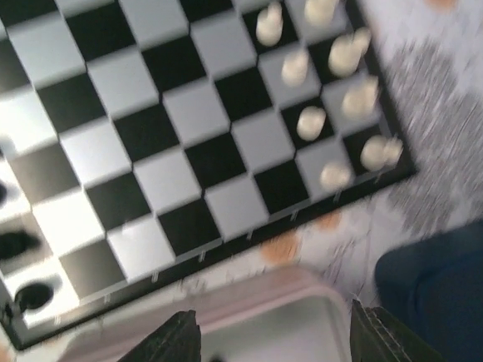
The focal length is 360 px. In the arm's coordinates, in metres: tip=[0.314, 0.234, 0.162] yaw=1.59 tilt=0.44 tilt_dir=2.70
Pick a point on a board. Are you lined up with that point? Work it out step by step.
Board: at (130, 101)
Where the gripper would land: (241, 245)
Error right in the image ≈ -0.065 m
Error up in the image ≈ 0.090 m
Image right, in the arm's axes = (cos(yaw), sin(yaw)) = (cos(1.59), sin(1.59)) = (-0.019, 1.000)
Image up, in the arm's axes = (-sin(yaw), cos(yaw)) = (-1.000, -0.019)
Move = error right × image right + error up × image up = -0.065 × (-0.019, 1.000) + 0.090 × (-1.000, -0.019) = (-0.089, -0.067) m
Goal = tip + move = (0.314, 0.234) + (-0.089, -0.067) = (0.225, 0.167) m
Distance to move = √((-0.089)² + (-0.067)²) = 0.111 m
Lined up (within 0.02 m)? 0.111 ≥ 0.02, so no
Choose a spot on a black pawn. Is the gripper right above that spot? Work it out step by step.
Black pawn: at (32, 295)
Where the gripper would land: (241, 245)
Error right in the image ≈ -0.124 m
Error up in the image ≈ -0.025 m
Image right, in the arm's axes = (cos(yaw), sin(yaw)) = (cos(1.59), sin(1.59)) = (-0.019, 1.000)
Image up, in the arm's axes = (-sin(yaw), cos(yaw)) = (-1.000, -0.019)
Move = error right × image right + error up × image up = -0.124 × (-0.019, 1.000) + (-0.025) × (-1.000, -0.019) = (0.027, -0.124) m
Goal = tip + move = (0.314, 0.234) + (0.027, -0.124) = (0.341, 0.110) m
Distance to move = √(0.027² + (-0.124)²) = 0.127 m
Lined up (within 0.02 m)? 0.127 ≥ 0.02, so no
